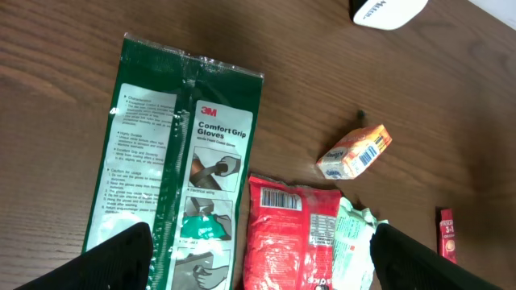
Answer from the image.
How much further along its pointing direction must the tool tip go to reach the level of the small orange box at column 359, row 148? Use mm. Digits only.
180
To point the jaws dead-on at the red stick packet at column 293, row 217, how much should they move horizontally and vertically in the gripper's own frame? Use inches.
right by 1.3; down by 4.3
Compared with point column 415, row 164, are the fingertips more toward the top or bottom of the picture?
bottom
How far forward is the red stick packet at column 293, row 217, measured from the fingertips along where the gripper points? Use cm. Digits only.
13.6
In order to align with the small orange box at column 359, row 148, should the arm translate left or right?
right
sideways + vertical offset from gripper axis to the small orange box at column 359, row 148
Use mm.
right by 107; down by 54
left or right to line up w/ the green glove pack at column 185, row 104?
left
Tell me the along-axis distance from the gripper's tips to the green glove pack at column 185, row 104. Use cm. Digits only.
17.5
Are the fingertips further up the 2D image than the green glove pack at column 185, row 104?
no
